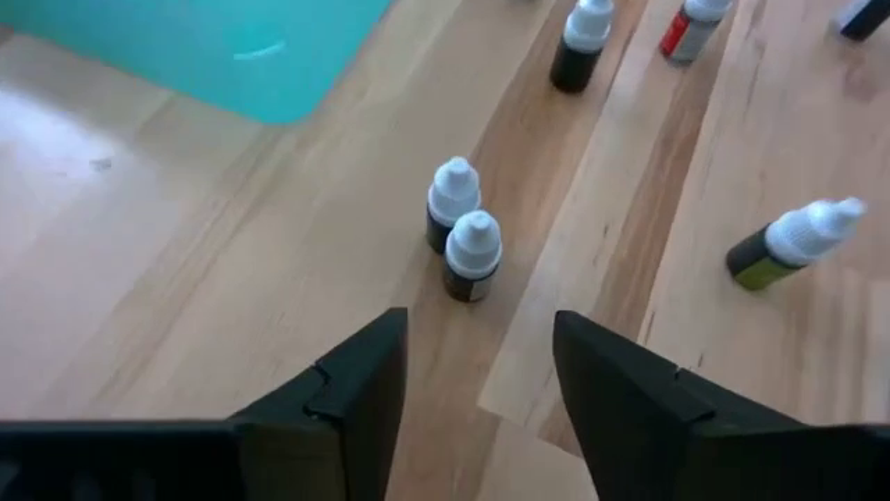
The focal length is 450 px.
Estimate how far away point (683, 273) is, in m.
0.180
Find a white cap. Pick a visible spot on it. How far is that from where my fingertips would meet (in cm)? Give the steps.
Where the fingertips would meet: at (490, 334), depth ≈ 11.0 cm
White cap: at (811, 228), depth ≈ 14.1 cm
Forward = object depth - fingertip depth = 14.1 - 11.0 = 3.1 cm
Right of the fingertips ≈ 10.5 cm
Down from the fingertips ≈ -2.8 cm
Distance = √(forward² + right² + down²) = √(3.1² + 10.5² + (-2.8)²) = 11.3 cm
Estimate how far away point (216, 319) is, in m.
0.167
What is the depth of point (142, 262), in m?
0.174
